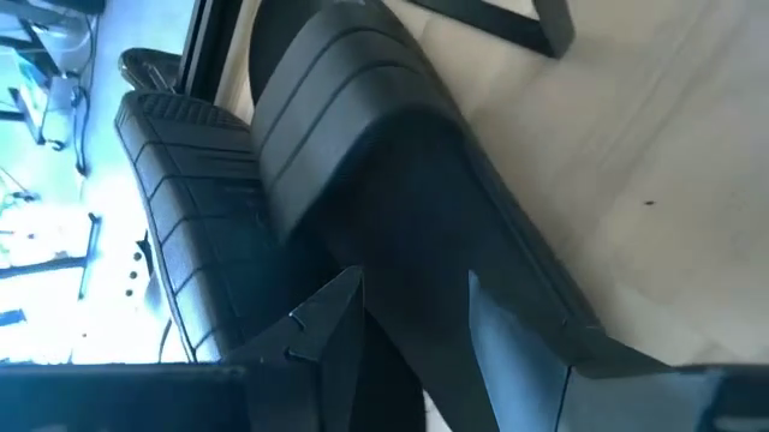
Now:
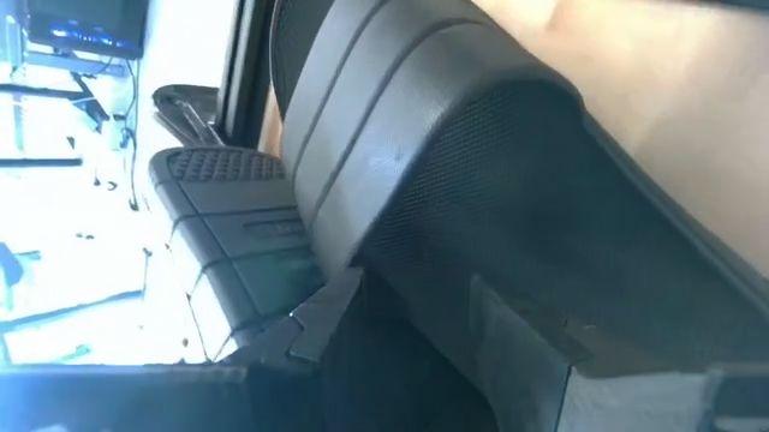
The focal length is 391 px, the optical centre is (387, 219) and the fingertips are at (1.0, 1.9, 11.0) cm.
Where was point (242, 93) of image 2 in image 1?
[201, 61]
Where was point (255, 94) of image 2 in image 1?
[213, 64]
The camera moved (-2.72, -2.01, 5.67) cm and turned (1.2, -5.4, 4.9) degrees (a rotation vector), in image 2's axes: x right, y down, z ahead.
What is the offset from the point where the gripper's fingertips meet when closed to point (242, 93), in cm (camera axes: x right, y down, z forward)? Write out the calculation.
Match in image 1: (201, 61)
Lens distortion: small
Corrected for the turn = (201, 61) rotated by (-1.2, 5.4, -4.9) degrees = (234, 91)
Disparity in x = 234 - 242 = -8 px, too small to triangulate
Depth ~ 22.0 cm
Right of the camera ~ -8.3 cm
Down from the camera ~ -7.2 cm
Offset = (right, down, depth) - fingertips = (-8.3, -7.2, 22.0) - (1.0, 1.9, 11.0) = (-9.3, -9.1, 11.0) cm
Would the fingertips close on that exact spot? no
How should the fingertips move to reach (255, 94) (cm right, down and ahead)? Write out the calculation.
Match in image 1: (213, 64)
Lens distortion: small, but the shift is too small to rely on once the turn is undone
Depth ~ 22.3 cm
Right of the camera = (x - centre x) * depth / focal length = (255 - 387) * 22.3 / 391 = -7.5 cm
Down from the camera = (y - centre y) * depth / focal length = (94 - 219) * 22.3 / 391 = -7.1 cm
Offset = (right, down, depth) - fingertips = (-7.5, -7.1, 22.3) - (1.0, 1.9, 11.0) = (-8.5, -9.0, 11.3) cm
Would the fingertips close on that exact spot? no
